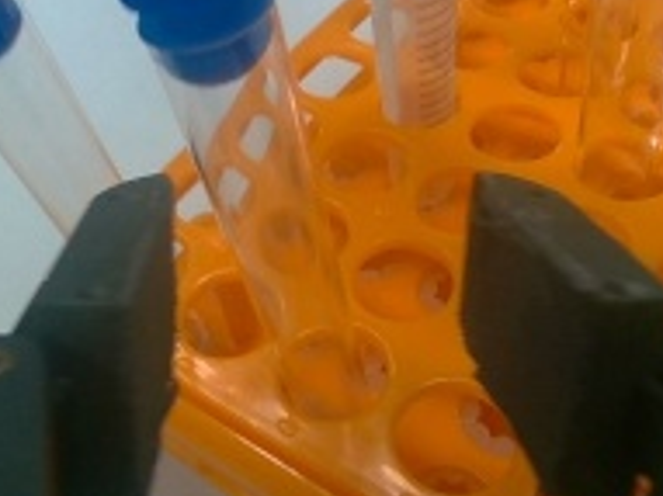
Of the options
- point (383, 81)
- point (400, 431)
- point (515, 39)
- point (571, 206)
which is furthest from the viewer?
point (515, 39)

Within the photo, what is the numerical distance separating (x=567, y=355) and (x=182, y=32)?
0.049m

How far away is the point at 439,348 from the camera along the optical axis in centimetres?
12.8

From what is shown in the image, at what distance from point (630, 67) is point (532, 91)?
38 mm

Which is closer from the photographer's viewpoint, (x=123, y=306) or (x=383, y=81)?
(x=123, y=306)

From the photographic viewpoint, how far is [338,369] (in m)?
0.126

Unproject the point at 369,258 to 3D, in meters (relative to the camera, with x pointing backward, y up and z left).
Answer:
(-0.142, -0.002, -0.007)

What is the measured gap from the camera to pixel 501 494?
11.1cm

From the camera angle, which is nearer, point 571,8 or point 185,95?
point 185,95

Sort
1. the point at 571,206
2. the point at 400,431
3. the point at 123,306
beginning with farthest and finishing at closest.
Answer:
the point at 400,431
the point at 571,206
the point at 123,306

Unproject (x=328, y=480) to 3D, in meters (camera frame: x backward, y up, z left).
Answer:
(-0.115, -0.035, 0.001)

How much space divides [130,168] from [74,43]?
8.4 centimetres

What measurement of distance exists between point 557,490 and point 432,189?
0.081 m

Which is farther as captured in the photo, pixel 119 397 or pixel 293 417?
pixel 293 417

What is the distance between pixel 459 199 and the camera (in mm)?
154

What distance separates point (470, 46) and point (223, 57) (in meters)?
0.120

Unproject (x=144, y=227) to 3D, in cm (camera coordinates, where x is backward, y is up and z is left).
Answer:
(-8.7, 0.2, 2.2)

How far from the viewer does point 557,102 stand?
165mm

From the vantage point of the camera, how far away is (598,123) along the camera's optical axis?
0.477 ft

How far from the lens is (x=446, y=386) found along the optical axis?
0.407 ft

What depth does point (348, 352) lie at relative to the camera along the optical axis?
0.417 feet

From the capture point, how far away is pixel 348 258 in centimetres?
14.2

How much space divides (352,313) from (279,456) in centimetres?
2.8
